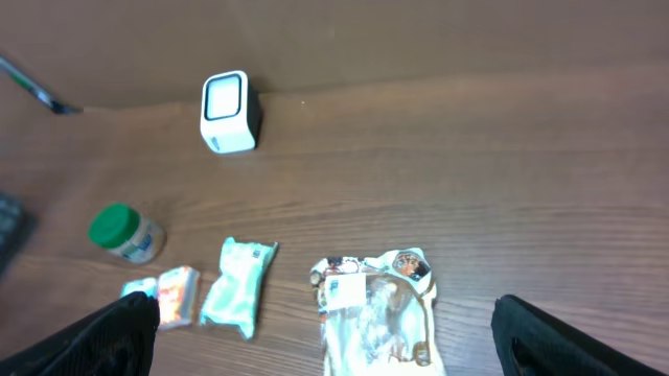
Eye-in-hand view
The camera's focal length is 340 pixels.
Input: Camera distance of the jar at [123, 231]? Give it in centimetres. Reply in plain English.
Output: The camera sees the jar at [123, 231] at a depth of 47.0 centimetres.
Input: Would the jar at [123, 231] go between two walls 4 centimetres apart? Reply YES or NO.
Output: NO.
